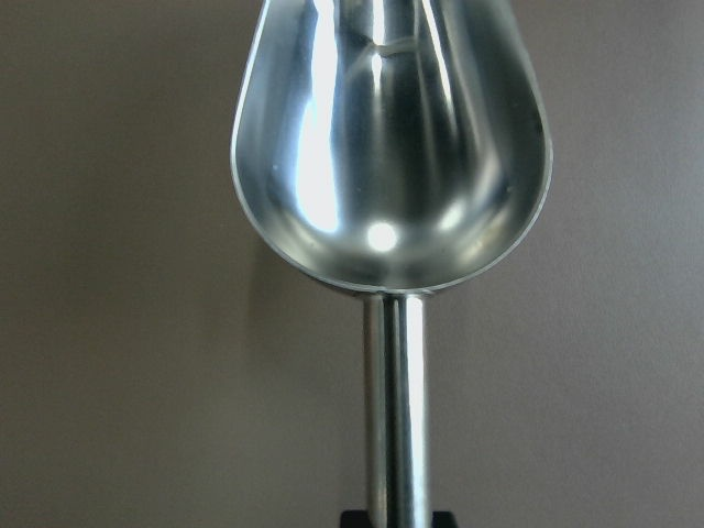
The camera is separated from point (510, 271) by 229 millimeters.
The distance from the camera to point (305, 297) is 227 millimeters.
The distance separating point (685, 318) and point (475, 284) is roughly 95 millimeters.
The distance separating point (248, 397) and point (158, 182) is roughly 105 millimeters.
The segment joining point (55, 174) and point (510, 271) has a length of 210 millimeters.
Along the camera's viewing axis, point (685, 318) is 228 millimeters out.
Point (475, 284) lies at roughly 228 millimeters from the camera.
